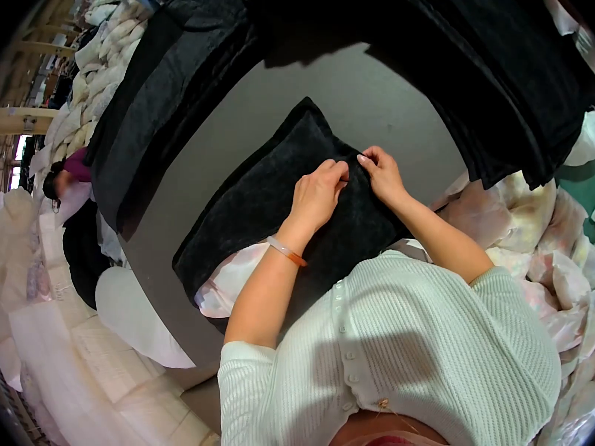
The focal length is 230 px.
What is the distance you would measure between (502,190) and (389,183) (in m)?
0.970

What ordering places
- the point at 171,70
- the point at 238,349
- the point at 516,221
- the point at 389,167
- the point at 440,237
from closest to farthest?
the point at 238,349
the point at 440,237
the point at 389,167
the point at 171,70
the point at 516,221

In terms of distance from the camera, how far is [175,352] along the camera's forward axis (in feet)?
3.383

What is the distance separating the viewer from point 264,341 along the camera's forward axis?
30.1 centimetres

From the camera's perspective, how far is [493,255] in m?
0.858

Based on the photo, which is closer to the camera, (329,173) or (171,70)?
(329,173)

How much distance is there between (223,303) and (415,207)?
0.409 meters

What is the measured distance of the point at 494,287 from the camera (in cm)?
20.1

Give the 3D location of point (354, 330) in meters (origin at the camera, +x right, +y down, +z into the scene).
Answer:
(0.063, 0.121, 0.232)

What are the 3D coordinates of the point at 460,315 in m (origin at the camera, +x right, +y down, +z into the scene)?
(0.160, 0.090, 0.170)

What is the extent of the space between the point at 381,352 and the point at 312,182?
0.244 m

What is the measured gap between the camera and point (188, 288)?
456 mm

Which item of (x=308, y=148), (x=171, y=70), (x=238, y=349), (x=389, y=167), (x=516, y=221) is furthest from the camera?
(x=516, y=221)

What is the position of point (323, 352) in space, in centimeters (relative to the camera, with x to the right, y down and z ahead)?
(2.8, 14.3, 22.3)

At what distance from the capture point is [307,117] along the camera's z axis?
1.318ft

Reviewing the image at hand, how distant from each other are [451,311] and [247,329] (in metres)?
0.260

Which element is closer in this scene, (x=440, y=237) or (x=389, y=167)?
(x=440, y=237)

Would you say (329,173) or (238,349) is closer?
(238,349)

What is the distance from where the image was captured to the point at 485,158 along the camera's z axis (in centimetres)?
35.6

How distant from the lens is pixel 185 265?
473 millimetres

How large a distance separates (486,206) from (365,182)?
856 mm

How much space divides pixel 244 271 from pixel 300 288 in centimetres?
10.4

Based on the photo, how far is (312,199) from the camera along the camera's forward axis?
326 mm
